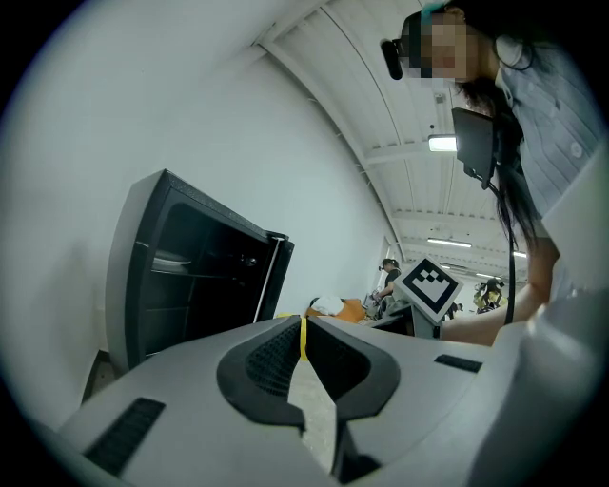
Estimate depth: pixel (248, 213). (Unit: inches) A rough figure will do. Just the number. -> 39
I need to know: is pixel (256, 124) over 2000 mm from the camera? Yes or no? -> No.
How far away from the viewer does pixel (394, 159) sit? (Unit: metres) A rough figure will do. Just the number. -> 1.67
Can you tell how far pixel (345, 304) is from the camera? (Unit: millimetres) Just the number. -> 1896
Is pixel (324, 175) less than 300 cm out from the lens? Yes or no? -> Yes.
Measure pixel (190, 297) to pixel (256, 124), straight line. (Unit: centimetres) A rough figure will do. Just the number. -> 124
